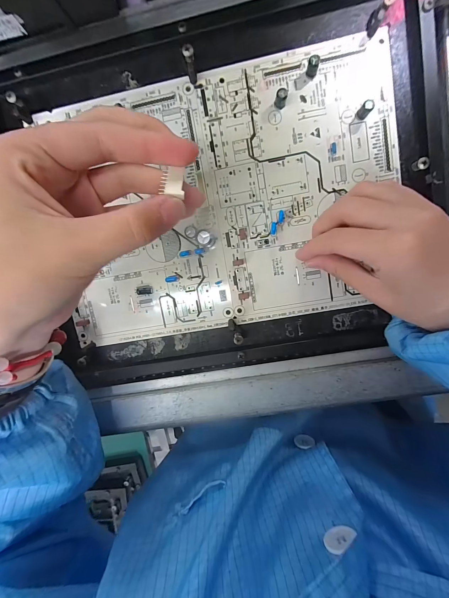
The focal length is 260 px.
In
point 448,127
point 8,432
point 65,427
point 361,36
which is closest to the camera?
point 8,432

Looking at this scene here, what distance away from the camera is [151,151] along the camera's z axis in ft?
0.38

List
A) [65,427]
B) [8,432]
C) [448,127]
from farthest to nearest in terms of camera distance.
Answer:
[448,127] → [65,427] → [8,432]

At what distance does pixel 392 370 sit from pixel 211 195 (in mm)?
204

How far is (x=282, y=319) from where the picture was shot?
0.730 ft

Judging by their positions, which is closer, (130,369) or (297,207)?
(297,207)

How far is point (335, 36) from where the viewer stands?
192 millimetres

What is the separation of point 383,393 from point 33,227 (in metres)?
0.26

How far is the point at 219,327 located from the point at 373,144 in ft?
0.61

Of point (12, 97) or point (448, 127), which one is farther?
point (448, 127)

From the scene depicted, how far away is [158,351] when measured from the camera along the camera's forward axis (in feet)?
0.77

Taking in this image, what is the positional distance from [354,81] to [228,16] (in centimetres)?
10.4

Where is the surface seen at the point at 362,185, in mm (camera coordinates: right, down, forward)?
(91, -75, 173)

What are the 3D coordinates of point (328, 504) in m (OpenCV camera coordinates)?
(0.071, 0.141, 0.179)

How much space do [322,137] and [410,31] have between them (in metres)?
0.09

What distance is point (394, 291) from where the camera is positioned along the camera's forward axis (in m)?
0.16

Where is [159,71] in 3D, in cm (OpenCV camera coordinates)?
(-5.0, -17.4, 20.1)

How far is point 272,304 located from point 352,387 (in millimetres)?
94

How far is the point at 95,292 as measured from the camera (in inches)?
9.11

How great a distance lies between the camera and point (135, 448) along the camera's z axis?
0.43 m

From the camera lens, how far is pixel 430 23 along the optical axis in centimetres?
17.7

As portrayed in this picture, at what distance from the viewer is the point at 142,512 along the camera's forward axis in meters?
0.20

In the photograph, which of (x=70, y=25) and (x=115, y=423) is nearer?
(x=70, y=25)
